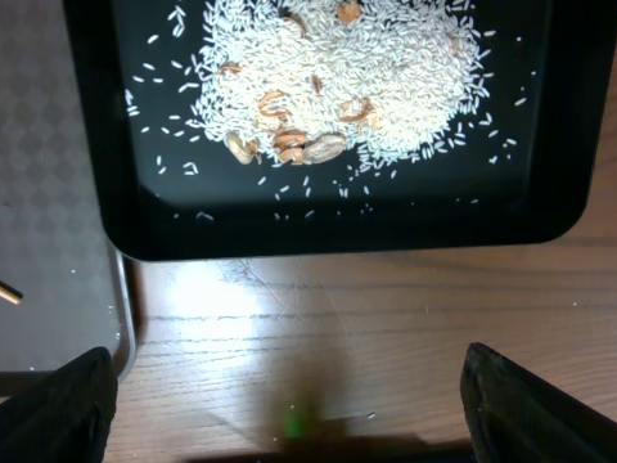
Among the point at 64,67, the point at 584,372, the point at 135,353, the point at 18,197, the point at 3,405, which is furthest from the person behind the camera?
the point at 584,372

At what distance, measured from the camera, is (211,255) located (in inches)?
9.53

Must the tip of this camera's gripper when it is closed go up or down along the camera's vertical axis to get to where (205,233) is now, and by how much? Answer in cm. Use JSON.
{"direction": "up", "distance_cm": 3.3}

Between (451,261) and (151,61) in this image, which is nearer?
(151,61)

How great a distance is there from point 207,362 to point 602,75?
0.981ft

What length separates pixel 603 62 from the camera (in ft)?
0.742

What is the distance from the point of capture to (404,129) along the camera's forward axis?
25.8 cm

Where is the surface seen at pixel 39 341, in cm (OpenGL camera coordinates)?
(-19.3, -7.9, -28.5)

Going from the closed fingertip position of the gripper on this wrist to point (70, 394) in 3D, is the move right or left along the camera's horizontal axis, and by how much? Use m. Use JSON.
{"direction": "left", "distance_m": 0.040}

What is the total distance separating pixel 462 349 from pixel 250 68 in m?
0.245

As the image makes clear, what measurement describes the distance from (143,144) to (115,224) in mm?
52

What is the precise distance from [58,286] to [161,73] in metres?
0.159

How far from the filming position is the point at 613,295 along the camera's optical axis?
31.0 centimetres

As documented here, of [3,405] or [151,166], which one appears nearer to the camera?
[3,405]

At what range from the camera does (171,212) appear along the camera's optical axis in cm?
26.5

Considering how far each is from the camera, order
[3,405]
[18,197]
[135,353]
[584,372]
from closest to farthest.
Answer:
[3,405], [18,197], [135,353], [584,372]

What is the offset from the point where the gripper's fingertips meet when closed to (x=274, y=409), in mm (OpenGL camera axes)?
(-20, -103, -226)

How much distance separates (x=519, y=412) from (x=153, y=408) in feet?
1.000

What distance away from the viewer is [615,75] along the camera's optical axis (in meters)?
0.261

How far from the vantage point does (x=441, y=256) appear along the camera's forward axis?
11.45 inches

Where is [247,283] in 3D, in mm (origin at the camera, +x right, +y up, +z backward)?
(-42, -36, -286)

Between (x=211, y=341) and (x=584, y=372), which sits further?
(x=584, y=372)

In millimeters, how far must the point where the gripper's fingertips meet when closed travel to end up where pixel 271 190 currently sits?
182

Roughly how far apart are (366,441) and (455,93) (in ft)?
0.875

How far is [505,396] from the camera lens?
2.99 inches

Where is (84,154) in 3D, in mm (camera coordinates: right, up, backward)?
(-139, 47, -248)

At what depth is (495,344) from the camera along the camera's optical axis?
0.316 m
